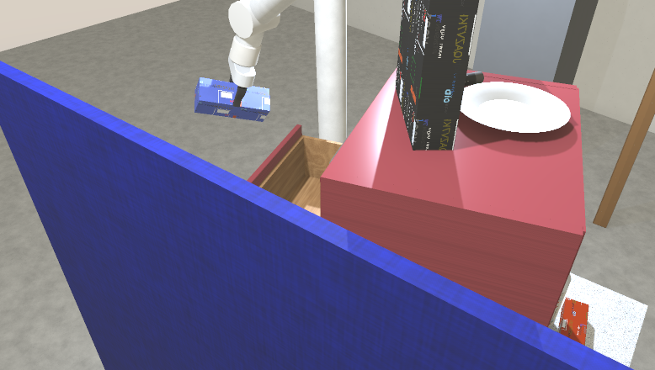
When the box @ column 224, row 97 and the point at column 576, row 300 are compared by camera distance, the farther is the box @ column 224, row 97.
The point at column 567, row 319 sits 1.02 m from the camera.
Comparing the plate @ column 513, row 107 with the point at column 432, row 103, the nearer to the camera is the point at column 432, row 103.
